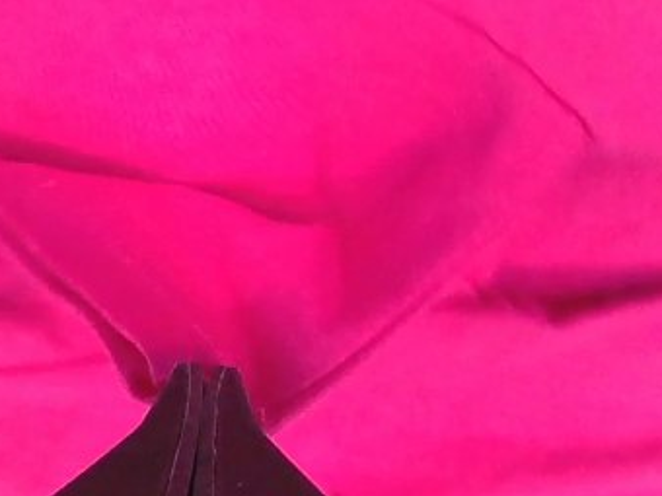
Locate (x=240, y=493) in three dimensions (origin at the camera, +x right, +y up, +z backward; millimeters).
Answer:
(-10, -27, -83)

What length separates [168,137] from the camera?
179 millimetres

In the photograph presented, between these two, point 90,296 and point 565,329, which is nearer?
point 90,296

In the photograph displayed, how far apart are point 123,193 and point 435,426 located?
0.107 m

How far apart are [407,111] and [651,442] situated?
118 mm

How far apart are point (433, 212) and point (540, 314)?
0.042 metres

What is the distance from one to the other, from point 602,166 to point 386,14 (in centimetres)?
6.5

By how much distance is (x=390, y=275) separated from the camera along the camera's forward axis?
0.625ft

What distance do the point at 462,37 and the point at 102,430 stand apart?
139 mm

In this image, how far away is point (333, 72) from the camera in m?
0.178

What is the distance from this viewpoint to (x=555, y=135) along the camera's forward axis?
0.187 metres

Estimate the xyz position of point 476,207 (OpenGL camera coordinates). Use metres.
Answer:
(0.034, 0.009, -0.187)

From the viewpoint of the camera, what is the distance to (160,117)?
0.581 ft

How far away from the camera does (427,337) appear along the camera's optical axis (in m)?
0.201

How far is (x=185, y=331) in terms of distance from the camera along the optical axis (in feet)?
0.576

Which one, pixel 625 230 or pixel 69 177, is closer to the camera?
pixel 69 177

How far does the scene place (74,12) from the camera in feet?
0.549

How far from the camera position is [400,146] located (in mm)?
186

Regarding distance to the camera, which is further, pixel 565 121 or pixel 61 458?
pixel 61 458

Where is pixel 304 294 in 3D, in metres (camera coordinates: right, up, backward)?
(-0.007, -0.012, -0.191)

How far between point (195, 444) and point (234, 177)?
0.313 feet
